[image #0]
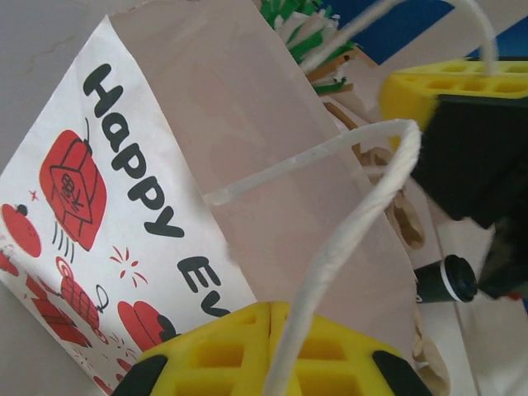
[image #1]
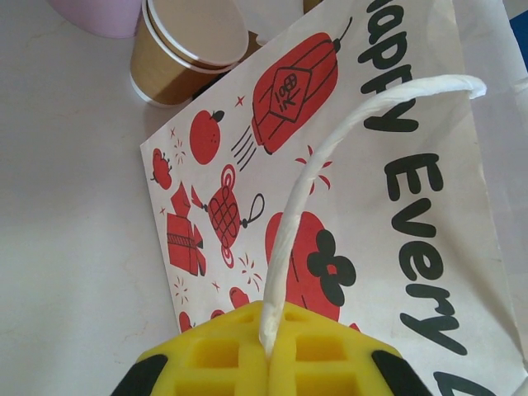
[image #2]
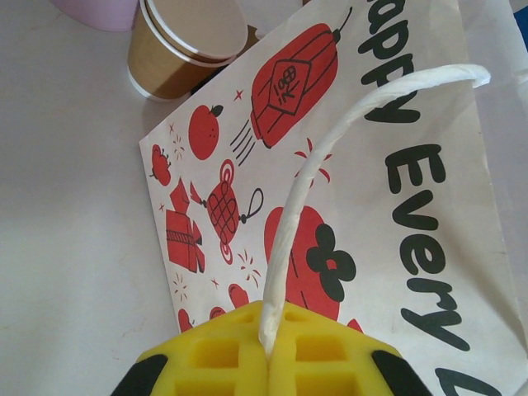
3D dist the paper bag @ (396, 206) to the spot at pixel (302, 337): 69 mm
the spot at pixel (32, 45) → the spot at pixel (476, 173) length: 336 mm
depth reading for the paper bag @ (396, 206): 120 mm
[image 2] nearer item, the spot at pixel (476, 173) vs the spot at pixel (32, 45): the spot at pixel (476, 173)
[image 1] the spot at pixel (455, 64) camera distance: 101 mm
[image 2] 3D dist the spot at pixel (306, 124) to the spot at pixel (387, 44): 45 mm
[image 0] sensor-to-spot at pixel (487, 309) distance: 770 mm
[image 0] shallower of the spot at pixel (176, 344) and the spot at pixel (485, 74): the spot at pixel (176, 344)
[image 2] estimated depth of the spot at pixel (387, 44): 119 mm
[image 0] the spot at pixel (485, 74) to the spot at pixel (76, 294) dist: 225 mm
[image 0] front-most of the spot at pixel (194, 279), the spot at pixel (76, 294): the spot at pixel (194, 279)
